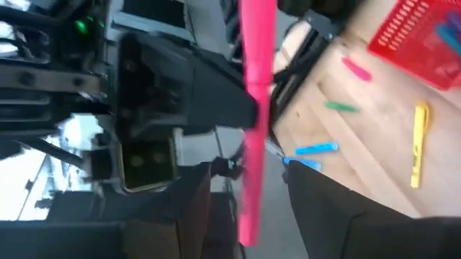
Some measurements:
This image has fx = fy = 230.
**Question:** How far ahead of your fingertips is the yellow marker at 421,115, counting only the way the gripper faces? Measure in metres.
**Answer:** 0.249 m.

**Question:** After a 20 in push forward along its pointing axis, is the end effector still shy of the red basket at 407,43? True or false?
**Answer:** False.

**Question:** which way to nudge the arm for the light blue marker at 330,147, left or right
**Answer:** Right.

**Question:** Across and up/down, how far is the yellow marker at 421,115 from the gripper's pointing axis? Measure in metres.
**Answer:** 0.290 m to the right / 0.047 m down.

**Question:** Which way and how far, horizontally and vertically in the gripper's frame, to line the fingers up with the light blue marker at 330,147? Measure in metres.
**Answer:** 0.210 m to the right / 0.154 m down.

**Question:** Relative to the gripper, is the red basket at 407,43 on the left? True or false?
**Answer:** False.

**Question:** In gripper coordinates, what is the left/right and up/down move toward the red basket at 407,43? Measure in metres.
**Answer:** 0.295 m to the right / 0.058 m up.

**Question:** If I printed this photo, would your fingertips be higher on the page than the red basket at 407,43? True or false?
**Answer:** False.

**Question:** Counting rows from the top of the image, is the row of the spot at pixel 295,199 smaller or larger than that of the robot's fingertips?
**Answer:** Larger.

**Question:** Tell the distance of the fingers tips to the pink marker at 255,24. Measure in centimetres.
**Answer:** 6.4 cm.

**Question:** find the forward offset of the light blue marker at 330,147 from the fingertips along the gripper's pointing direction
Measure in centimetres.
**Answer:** 36.5 cm.

